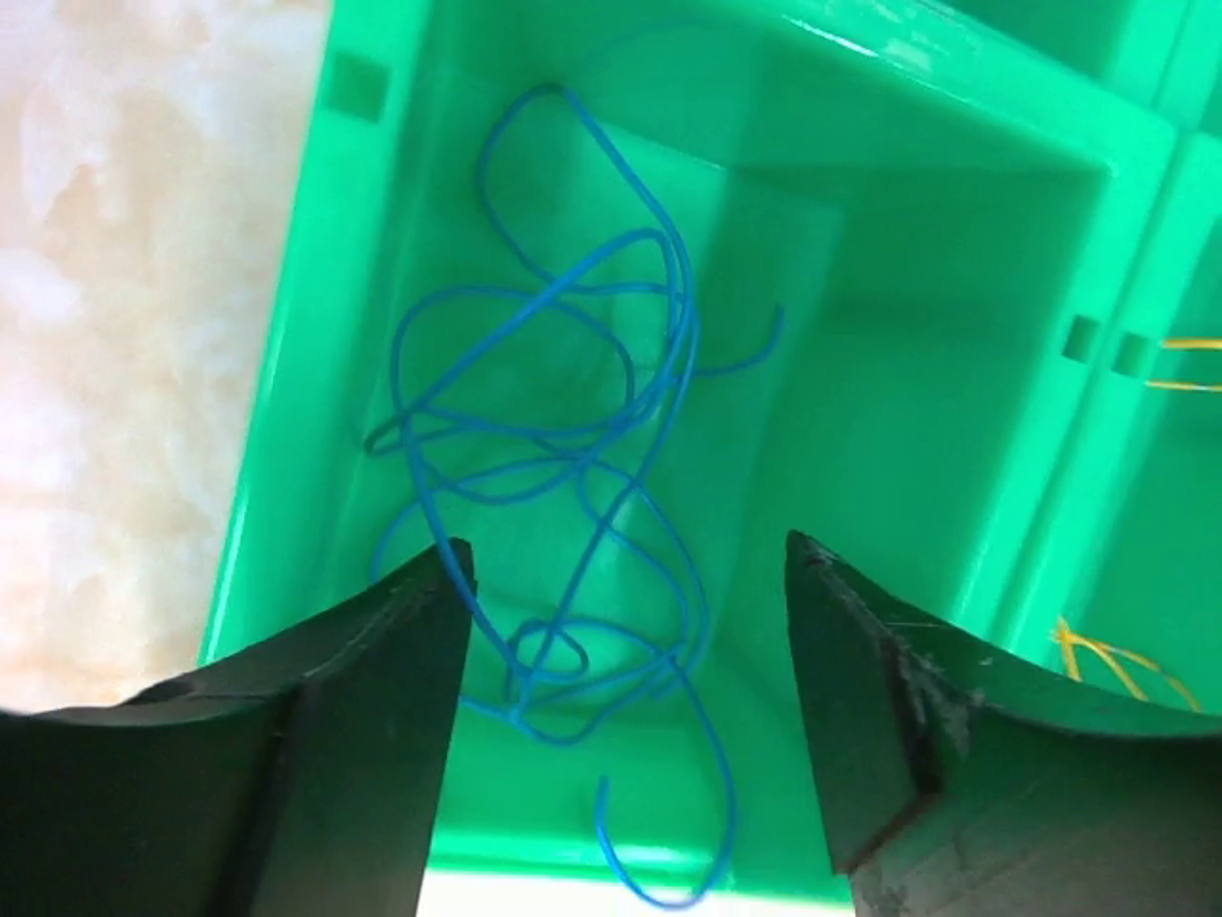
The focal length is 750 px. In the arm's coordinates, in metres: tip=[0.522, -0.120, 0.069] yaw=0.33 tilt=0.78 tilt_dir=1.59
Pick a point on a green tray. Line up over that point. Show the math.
Green tray: pixel (875, 167)
Where the gripper would land: (583, 518)
Offset right in the image ≈ 0.046 m
Offset up in the image ≈ 0.074 m
Image right, in the arm's axes = (cos(yaw), sin(yaw)) = (cos(0.33), sin(0.33)) = (0.946, 0.324)
Image up, in the arm's axes = (-sin(yaw), cos(yaw)) = (-0.324, 0.946)
Move = offset right × image right + offset up × image up = 0.046 × (0.946, 0.324) + 0.074 × (-0.324, 0.946) = (0.020, 0.085) m
Goal = tip + move = (0.522, -0.120) + (0.020, 0.085) = (0.542, -0.035) m
Distance to move = √(0.020² + 0.085²) = 0.087 m
Already lined up (within 0.02 m)? 0.087 ≥ 0.02, so no
